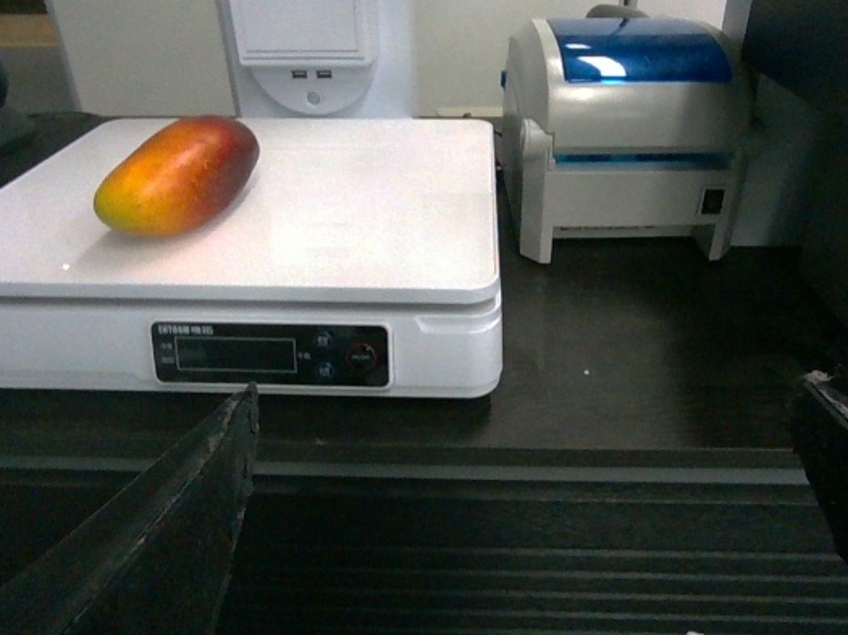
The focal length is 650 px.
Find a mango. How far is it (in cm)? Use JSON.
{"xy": [178, 176], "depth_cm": 37.2}
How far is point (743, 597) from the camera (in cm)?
41.8
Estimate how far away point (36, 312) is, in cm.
35.8
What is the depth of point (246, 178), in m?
0.425
